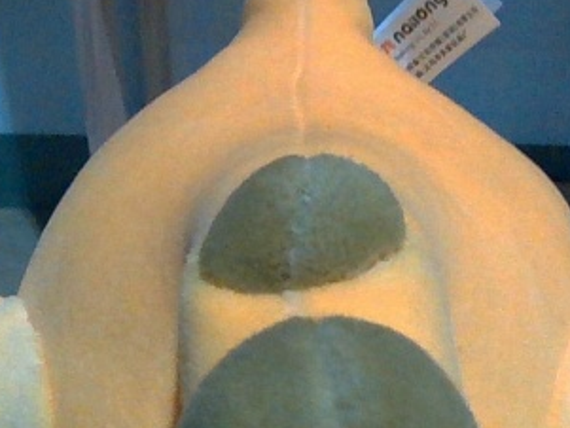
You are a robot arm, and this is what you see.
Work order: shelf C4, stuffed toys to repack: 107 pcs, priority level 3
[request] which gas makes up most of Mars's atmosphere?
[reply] Carbon dioxide
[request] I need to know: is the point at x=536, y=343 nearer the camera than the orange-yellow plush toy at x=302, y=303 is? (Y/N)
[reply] N.
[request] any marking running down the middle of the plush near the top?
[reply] Yes, a thin seam line runs down its middle.
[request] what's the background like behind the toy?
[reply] It's mostly a dull blue backdrop with a darker band lower down.
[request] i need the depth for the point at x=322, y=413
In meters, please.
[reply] 0.062 m.
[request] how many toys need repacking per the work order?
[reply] 107 pcs
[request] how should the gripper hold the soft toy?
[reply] Gently, by the body, not the tag
